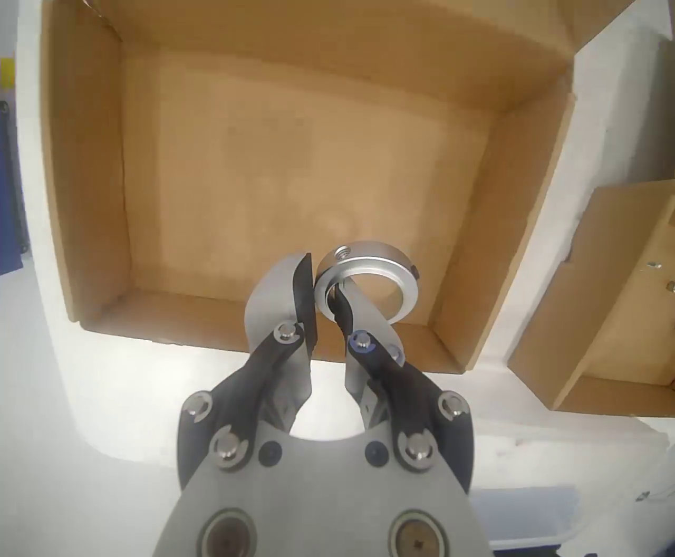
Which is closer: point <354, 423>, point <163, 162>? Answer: Point <163, 162>
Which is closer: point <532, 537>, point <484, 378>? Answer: Point <484, 378>
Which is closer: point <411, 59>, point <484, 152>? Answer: Point <411, 59>
